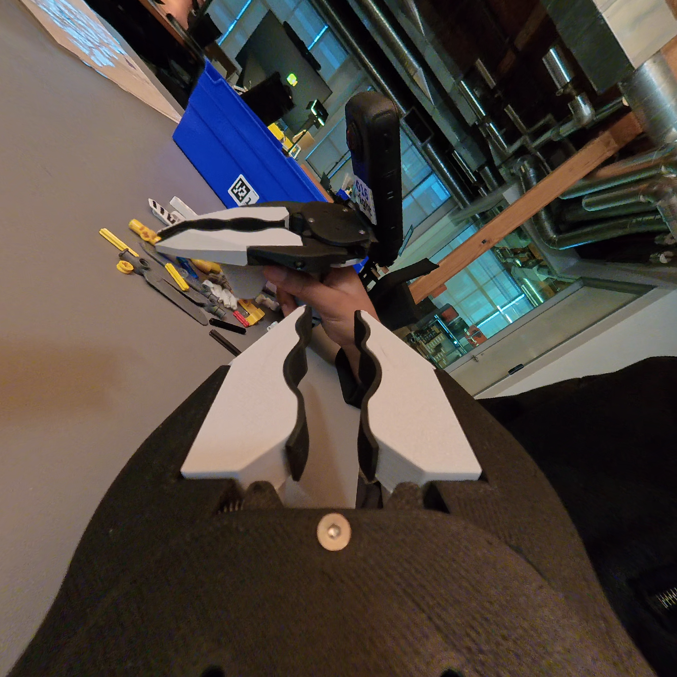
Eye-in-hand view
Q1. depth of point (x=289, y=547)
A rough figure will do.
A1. 5 centimetres.

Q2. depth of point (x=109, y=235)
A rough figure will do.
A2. 17 centimetres.

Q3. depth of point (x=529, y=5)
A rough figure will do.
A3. 261 centimetres.

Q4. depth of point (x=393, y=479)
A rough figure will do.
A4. 7 centimetres.

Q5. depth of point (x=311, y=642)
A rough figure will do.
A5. 4 centimetres.

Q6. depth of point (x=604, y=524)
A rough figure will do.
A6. 20 centimetres.

